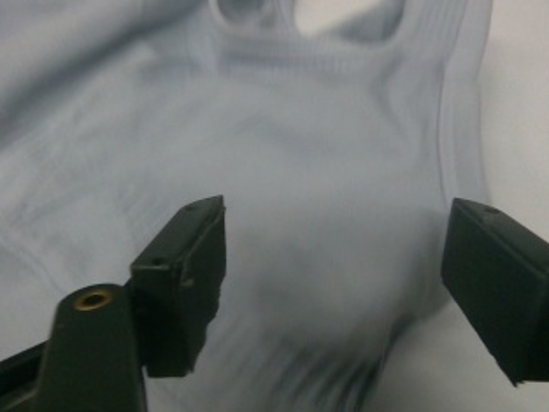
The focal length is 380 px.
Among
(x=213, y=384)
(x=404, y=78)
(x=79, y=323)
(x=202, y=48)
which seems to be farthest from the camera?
(x=202, y=48)

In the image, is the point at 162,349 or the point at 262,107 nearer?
the point at 162,349

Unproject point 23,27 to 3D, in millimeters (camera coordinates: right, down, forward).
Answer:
(-138, -99, 217)

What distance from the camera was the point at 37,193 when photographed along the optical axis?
7.68 inches

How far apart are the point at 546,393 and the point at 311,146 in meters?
0.141

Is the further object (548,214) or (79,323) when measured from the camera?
(548,214)

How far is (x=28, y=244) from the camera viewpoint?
18.2 cm

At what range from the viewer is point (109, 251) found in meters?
0.178

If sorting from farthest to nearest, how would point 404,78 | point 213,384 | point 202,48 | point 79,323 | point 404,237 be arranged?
point 202,48, point 404,78, point 404,237, point 213,384, point 79,323

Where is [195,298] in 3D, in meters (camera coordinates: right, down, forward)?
(-0.016, 0.019, 0.079)

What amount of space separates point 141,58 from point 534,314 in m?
0.225

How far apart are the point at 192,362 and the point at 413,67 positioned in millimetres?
183

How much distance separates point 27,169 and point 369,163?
17.3 centimetres

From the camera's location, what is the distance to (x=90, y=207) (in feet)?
0.624

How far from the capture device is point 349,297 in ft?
0.518

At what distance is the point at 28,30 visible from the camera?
21.6 cm

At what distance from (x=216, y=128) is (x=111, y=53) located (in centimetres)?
7.7

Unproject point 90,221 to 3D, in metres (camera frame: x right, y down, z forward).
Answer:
(-0.087, 0.008, 0.187)

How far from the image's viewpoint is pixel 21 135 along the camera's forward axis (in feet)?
0.682

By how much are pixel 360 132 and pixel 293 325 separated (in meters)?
0.102

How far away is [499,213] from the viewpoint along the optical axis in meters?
0.088

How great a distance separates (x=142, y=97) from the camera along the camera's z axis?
0.709ft

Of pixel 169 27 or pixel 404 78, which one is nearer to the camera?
pixel 404 78
